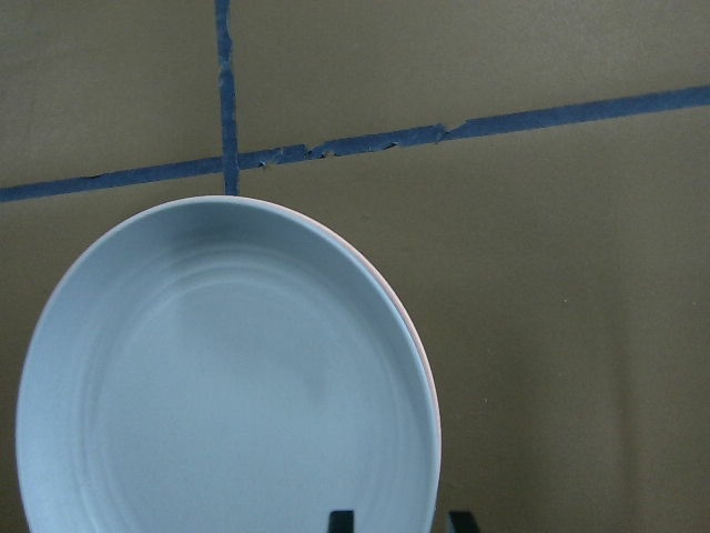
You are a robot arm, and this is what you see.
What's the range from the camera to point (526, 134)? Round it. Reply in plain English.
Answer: From the viewpoint of this photo, point (526, 134) is 27 centimetres away.
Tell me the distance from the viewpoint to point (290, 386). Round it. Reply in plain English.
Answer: From the viewpoint of this photo, point (290, 386) is 27 centimetres away.
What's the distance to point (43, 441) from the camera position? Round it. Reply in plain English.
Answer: In this image, the depth of point (43, 441) is roughly 29 centimetres.
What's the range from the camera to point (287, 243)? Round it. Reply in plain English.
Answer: The camera is separated from point (287, 243) by 27 centimetres.
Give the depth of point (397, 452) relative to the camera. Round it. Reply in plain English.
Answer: Measured from the camera, point (397, 452) is 25 centimetres away.
